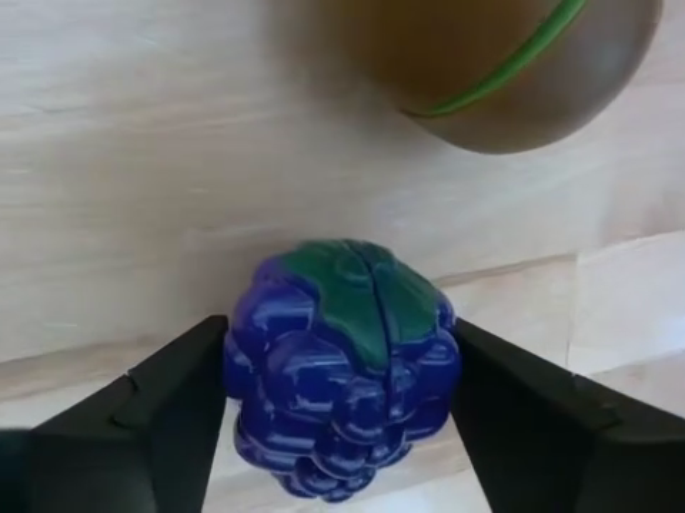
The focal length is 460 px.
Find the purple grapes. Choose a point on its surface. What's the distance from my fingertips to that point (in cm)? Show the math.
Where the fingertips would meet: pixel (340, 341), depth: about 11.0 cm
Purple grapes: pixel (340, 364), depth: about 8.0 cm
Forward = object depth - fingertip depth = 8.0 - 11.0 = -3.0 cm
Right of the fingertips: about -0.3 cm
Down from the fingertips: about -0.1 cm
Total distance = sqrt(forward^2 + right^2 + down^2) = sqrt((-3.0)^2 + (-0.3)^2 + (-0.1)^2) = 3.0 cm
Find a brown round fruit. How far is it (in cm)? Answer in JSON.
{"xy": [501, 64], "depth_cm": 7.2}
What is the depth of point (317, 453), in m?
0.09
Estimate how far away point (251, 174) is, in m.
0.11
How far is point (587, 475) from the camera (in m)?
0.06
